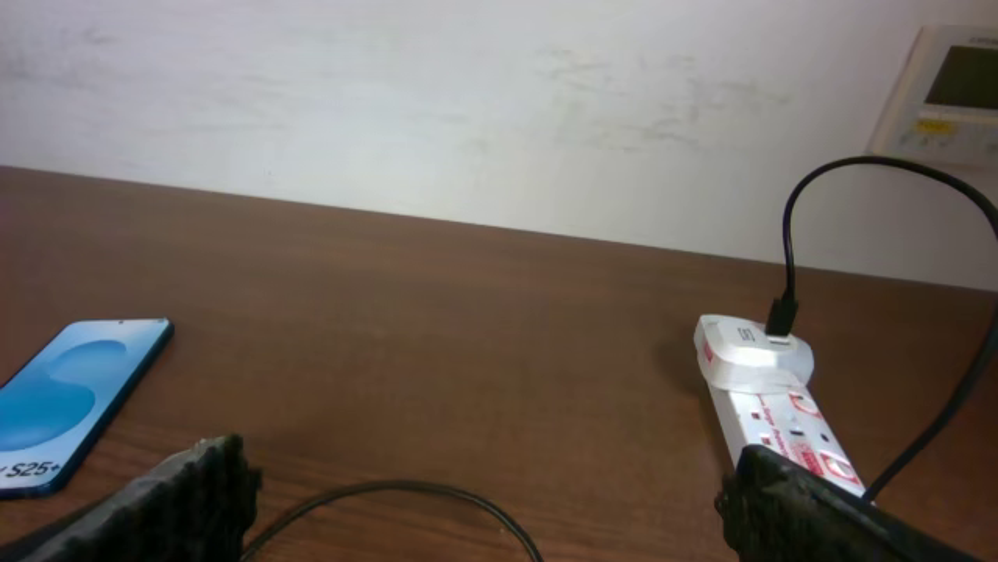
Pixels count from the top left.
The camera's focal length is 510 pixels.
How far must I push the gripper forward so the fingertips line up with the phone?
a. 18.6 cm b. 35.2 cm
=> a. 18.6 cm
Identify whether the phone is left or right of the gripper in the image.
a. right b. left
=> b. left
